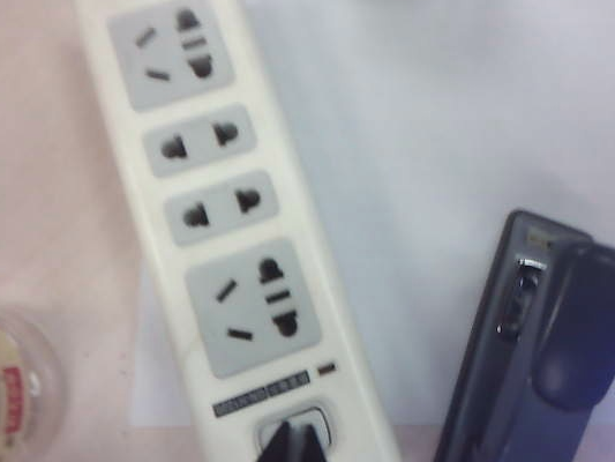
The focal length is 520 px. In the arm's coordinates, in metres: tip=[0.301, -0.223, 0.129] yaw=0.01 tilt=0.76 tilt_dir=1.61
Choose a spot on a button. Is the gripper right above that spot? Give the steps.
Button: pixel (310, 415)
Spot straight below the gripper: (320, 403)
Offset right in the image ≈ -0.003 m
Offset up in the image ≈ -0.003 m
Image right, in the arm's axes = (cos(yaw), sin(yaw)) = (cos(0.01), sin(0.01)) = (1.000, 0.010)
Image up, in the arm's axes = (-sin(yaw), cos(yaw)) = (-0.010, 1.000)
Move = offset right × image right + offset up × image up = -0.003 × (1.000, 0.010) + (-0.003) × (-0.010, 1.000) = (-0.003, -0.003) m
New position = tip + move = (0.301, -0.223) + (-0.003, -0.003) = (0.298, -0.226) m
Distance to move = √((-0.003)² + (-0.003)²) = 0.004 m
Lined up (within 0.02 m)? 0.004 < 0.02, so yes
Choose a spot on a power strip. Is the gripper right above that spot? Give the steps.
Power strip: pixel (267, 349)
Spot straight below the gripper: (320, 403)
Offset right in the image ≈ -0.017 m
Offset up in the image ≈ 0.015 m
Image right, in the arm's axes = (cos(yaw), sin(yaw)) = (cos(0.01), sin(0.01)) = (1.000, 0.010)
Image up, in the arm's axes = (-sin(yaw), cos(yaw)) = (-0.010, 1.000)
Move = offset right × image right + offset up × image up = -0.017 × (1.000, 0.010) + 0.015 × (-0.010, 1.000) = (-0.017, 0.015) m
New position = tip + move = (0.301, -0.223) + (-0.017, 0.015) = (0.284, -0.208) m
Distance to move = √((-0.017)² + 0.015²) = 0.023 m
Lined up (within 0.02 m)? 0.023 ≥ 0.02, so no
